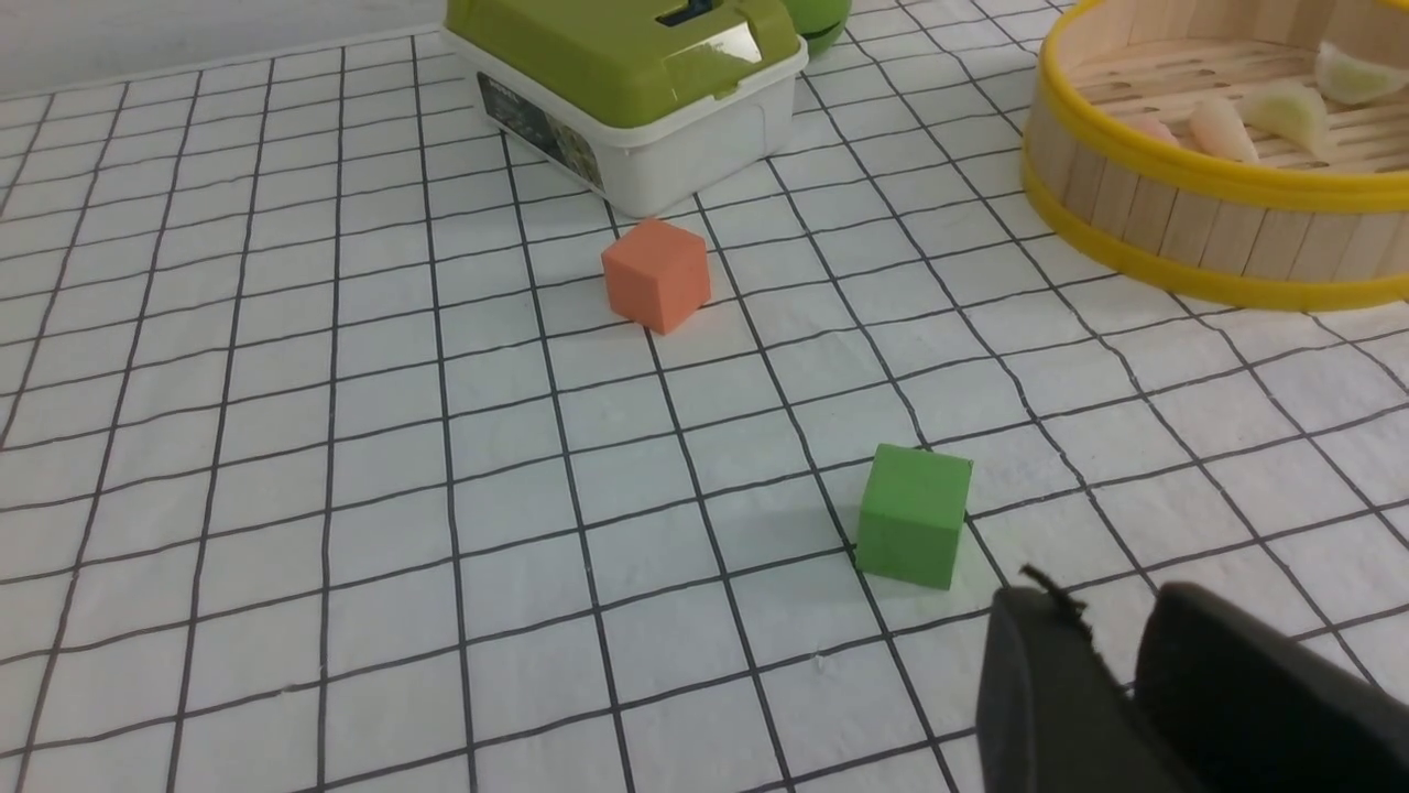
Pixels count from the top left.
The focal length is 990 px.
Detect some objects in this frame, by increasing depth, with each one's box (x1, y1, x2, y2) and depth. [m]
1. green cube: [856, 444, 973, 589]; 0.339 m
2. orange cube: [602, 219, 711, 334]; 0.445 m
3. yellow round basket: [1023, 0, 1409, 311]; 0.457 m
4. white and green container: [443, 0, 808, 217]; 0.483 m

